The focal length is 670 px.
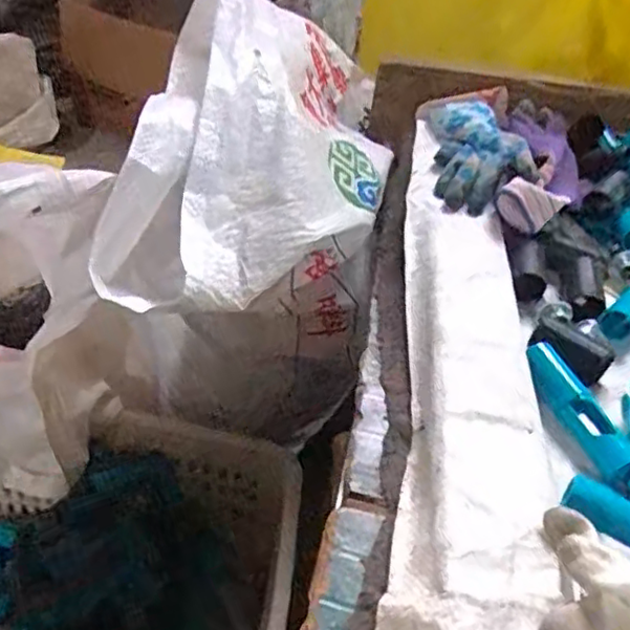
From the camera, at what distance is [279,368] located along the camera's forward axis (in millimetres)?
793

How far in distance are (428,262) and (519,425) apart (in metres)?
0.202

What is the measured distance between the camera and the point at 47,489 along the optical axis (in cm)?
81.4

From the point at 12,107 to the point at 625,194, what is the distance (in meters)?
1.542

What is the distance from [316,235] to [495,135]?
271 millimetres

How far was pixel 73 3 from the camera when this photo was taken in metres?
2.235

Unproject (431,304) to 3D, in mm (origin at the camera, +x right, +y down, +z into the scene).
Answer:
(99, -8, 585)

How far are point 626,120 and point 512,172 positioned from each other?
24.7 centimetres

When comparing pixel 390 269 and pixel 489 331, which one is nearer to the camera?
pixel 489 331

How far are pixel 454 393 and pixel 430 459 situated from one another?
55 millimetres

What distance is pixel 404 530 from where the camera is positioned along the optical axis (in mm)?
436

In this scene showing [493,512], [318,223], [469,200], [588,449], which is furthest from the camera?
[469,200]

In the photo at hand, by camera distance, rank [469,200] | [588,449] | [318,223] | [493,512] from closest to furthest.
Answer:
[493,512]
[588,449]
[318,223]
[469,200]

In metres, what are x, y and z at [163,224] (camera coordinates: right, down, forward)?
(-0.144, -0.085, 0.632)

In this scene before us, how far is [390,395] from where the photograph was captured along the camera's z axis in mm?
540

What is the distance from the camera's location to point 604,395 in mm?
576

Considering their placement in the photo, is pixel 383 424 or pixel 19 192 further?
pixel 19 192

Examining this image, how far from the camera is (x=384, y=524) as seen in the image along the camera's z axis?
1.448ft

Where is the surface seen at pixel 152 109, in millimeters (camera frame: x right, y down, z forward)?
(-151, -190, 625)

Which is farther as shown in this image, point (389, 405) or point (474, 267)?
point (474, 267)

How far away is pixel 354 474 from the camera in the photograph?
477 millimetres

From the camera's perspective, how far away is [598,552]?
342 millimetres

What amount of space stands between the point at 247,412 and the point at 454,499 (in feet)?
1.498
